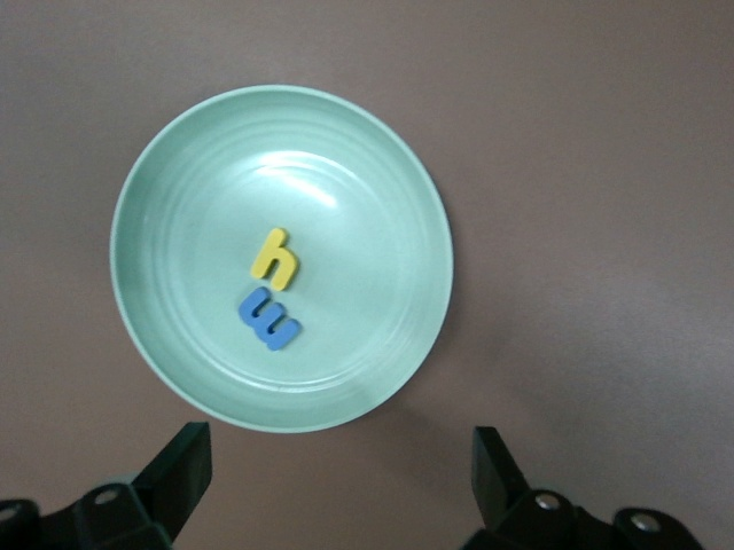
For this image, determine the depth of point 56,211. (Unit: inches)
About 11 in
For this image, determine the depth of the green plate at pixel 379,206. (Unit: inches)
About 10 in
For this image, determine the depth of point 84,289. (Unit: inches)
About 12 in
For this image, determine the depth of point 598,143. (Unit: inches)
About 10 in
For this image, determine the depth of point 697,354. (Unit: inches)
About 10 in
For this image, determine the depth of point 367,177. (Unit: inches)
About 10 in
